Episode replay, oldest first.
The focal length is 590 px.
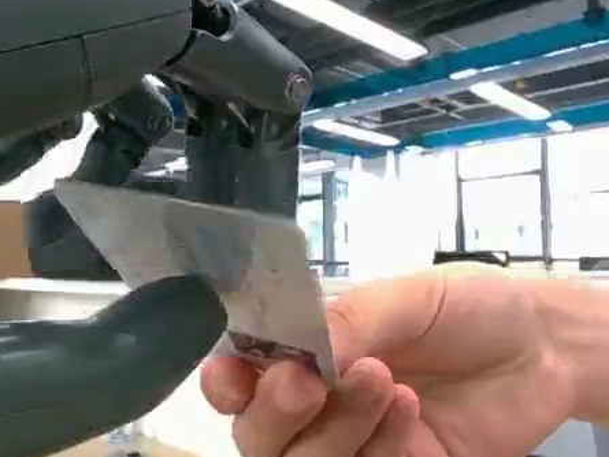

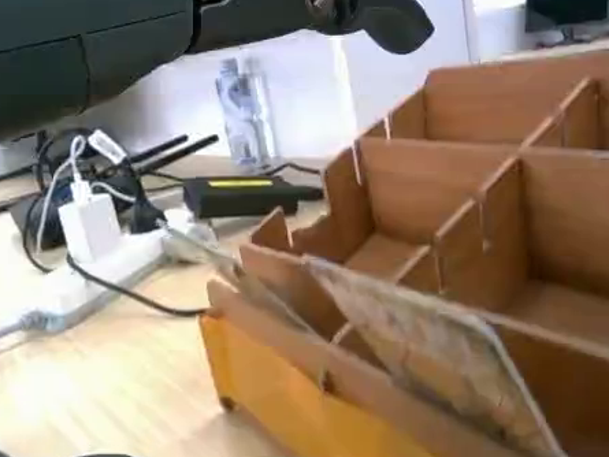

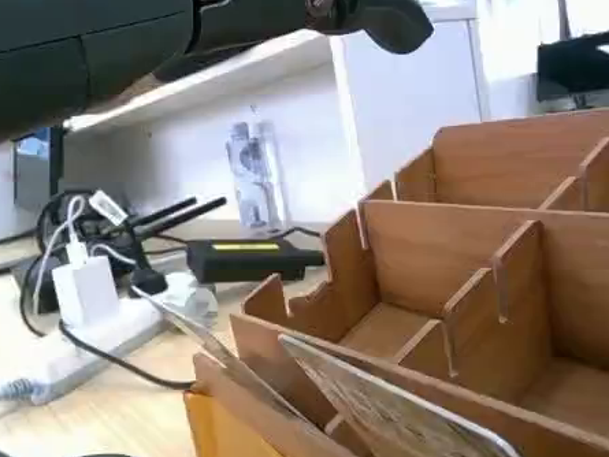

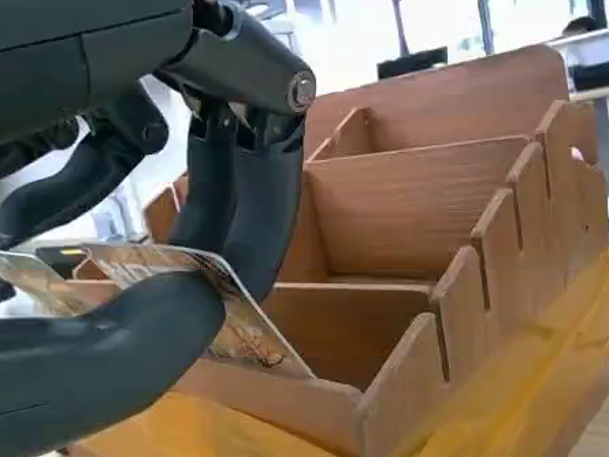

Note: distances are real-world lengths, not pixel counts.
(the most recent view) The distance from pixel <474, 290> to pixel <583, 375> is three inches.
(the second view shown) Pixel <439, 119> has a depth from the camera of twelve inches.
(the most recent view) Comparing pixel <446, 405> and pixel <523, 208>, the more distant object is pixel <523, 208>.
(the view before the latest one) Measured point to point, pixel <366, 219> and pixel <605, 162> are four inches apart.
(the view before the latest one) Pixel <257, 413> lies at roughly eight inches from the camera.
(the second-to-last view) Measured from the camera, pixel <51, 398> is sixteen inches away.
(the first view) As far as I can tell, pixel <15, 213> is thirty-four inches from the camera.
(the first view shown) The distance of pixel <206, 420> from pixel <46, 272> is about eleven inches.
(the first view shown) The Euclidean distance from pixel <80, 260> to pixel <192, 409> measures twelve inches.
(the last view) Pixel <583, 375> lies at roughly eight inches from the camera.
